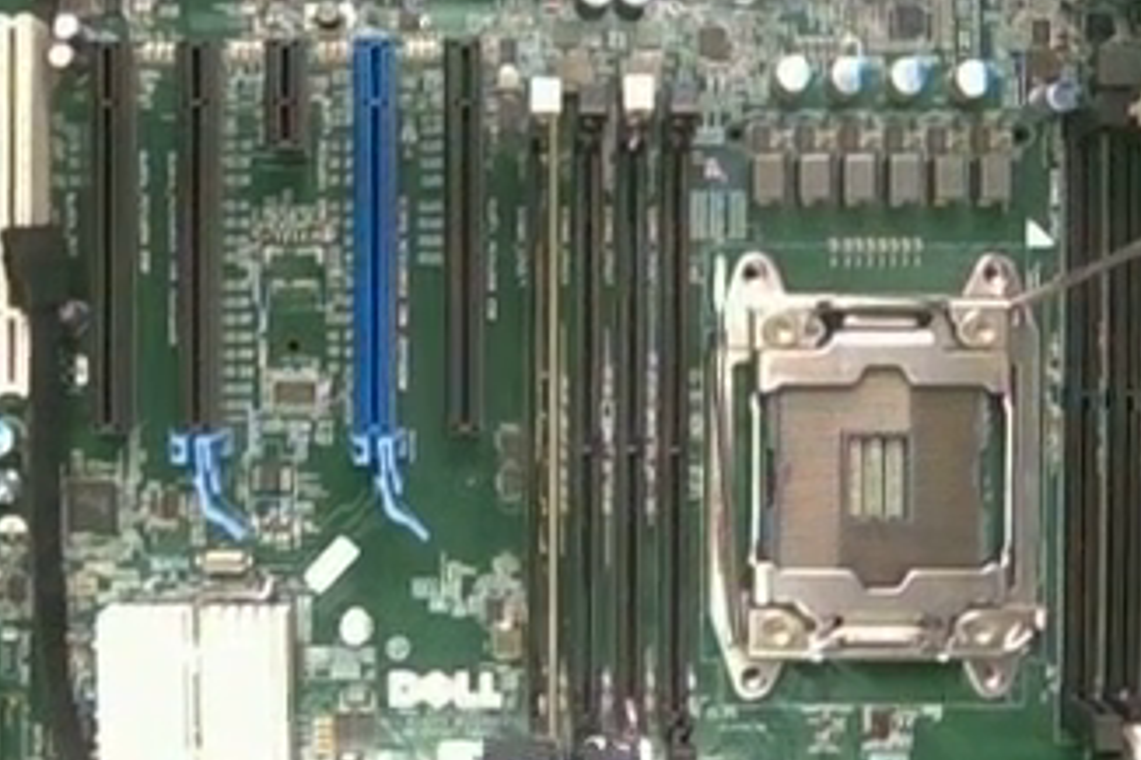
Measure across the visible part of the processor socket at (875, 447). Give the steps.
Physical size ~ 8.4 cm
Opposite edges: (875, 299), (875, 660)
Size in the image = 660 - 299 = 361 px
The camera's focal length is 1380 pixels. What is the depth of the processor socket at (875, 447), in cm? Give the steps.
Depth = focal length * physical size / size in the image = 1380 * 8.4 / 361 = 32.1 cm
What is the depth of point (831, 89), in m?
0.321
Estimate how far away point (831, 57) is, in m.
0.325
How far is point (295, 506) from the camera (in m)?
0.327
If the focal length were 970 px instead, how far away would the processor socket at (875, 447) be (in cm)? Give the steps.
Depth = focal length * physical size / size in the image = 970 * 8.4 / 361 = 22.6 cm
